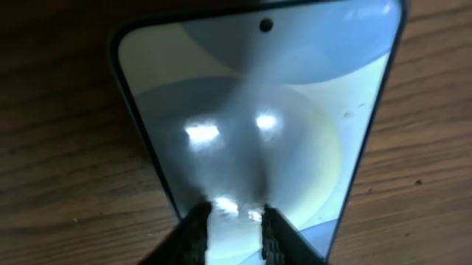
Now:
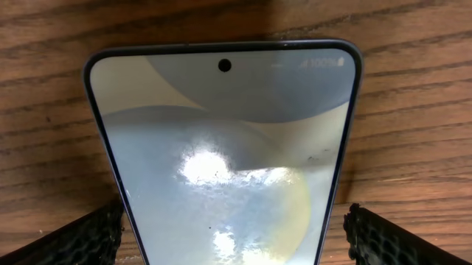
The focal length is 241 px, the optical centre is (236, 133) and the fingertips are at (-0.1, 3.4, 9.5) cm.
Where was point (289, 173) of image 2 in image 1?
[325, 132]
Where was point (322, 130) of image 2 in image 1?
[361, 85]
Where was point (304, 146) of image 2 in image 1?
[342, 103]
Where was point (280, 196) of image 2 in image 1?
[315, 154]
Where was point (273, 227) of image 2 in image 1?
[307, 184]
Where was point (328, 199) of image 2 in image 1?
[358, 151]
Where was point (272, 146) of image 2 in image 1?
[311, 107]
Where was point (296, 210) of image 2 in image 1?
[328, 167]
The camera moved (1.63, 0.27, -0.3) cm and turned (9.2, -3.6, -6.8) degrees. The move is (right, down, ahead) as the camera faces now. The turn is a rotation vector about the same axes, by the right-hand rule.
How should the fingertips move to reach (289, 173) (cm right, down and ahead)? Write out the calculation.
In image 1: (325, 132)
Lens distortion: small
Without the rotation = (325, 132) rotated by (-9.2, 3.6, 6.8) degrees = (341, 183)
Shift in x = 341 - 289 = 52 px
Pixels from centre = 341 - 236 = 105 px
Depth = (focal length × move right - pixels from centre × move ahead) / shift = (241 × 1.63 - 105 × (-0.3)) / 52 = (392.83 - (-31.5)) / 52 = 424.33 / 52 = 8.2 cm
Right of the camera = (x - centre x) × depth / focal length = (289 - 236) × 8.2 / 241 = 1.8 cm
Down from the camera = (y - centre y) × depth / focal length = (173 - 133) × 8.2 / 241 = 1.4 cm
Offset = (right, down, depth) - fingertips = (1.8, 1.4, 8.2) - (-0.1, 3.4, 9.5) = (1.9, -2.0, -1.3) cm
Would the fingertips close on that exact spot? no
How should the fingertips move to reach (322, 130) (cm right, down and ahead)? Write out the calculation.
In image 1: (361, 85)
Lens distortion: small
Without the rotation = (361, 85) rotated by (-9.2, 3.6, 6.8) degrees = (382, 140)
Shift in x = 382 - 322 = 60 px
Pixels from centre = 382 - 236 = 146 px
Depth = (focal length × move right - pixels from centre × move ahead) / shift = (241 × 1.63 - 146 × (-0.3)) / 60 = (392.83 - (-43.8)) / 60 = 436.63 / 60 = 7.3 cm
Right of the camera = (x - centre x) × depth / focal length = (322 - 236) × 7.3 / 241 = 2.6 cm
Down from the camera = (y - centre y) × depth / focal length = (130 - 133) × 7.3 / 241 = -0.1 cm
Offset = (right, down, depth) - fingertips = (2.6, -0.1, 7.3) - (-0.1, 3.4, 9.5) = (2.7, -3.5, -2.2) cm
Would the fingertips close on that exact spot? no
